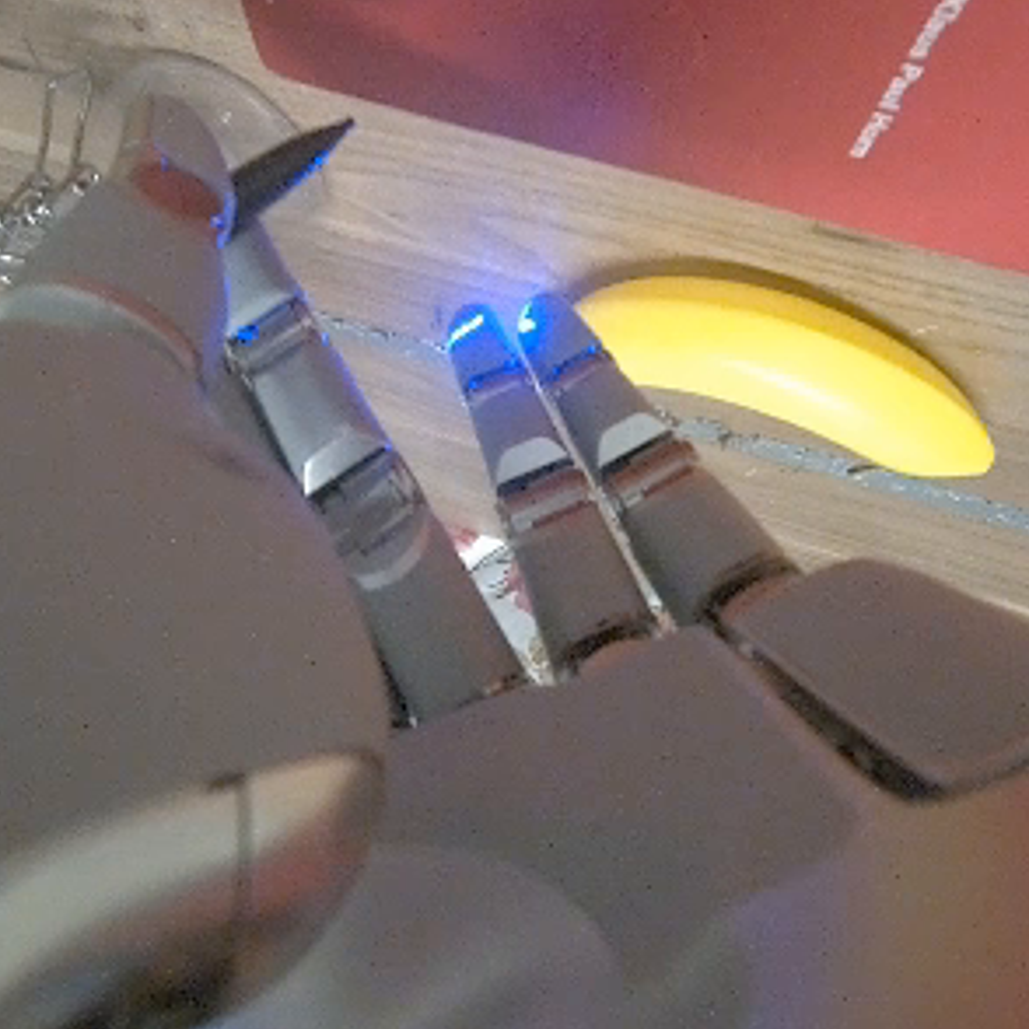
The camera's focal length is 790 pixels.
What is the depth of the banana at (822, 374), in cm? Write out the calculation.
Real size ≈ 14.0 cm
Edges: (585, 295), (986, 430)
Apparent size = √((986 - 585)² + (430 - 295)²) = 423 px
Distance from the camera = focal length × real size / apparent size = 790 × 14.0 / 423 = 26.1 cm
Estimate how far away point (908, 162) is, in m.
0.16
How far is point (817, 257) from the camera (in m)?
0.24
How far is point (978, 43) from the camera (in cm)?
13.2
